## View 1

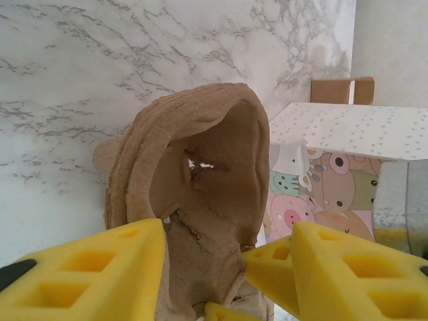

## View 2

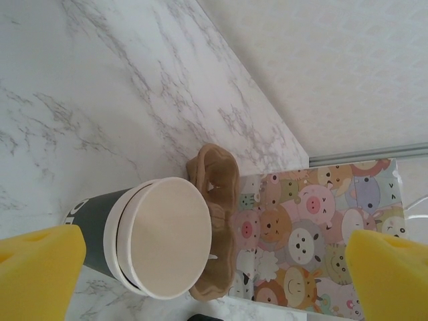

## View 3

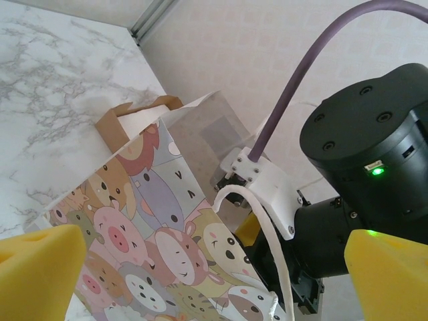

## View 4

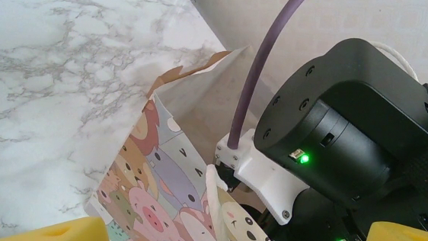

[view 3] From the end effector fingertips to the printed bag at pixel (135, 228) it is 14.6 cm.
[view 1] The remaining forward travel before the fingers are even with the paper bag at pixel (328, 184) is 14.4 cm.
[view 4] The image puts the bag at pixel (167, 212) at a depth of 23.9 cm.
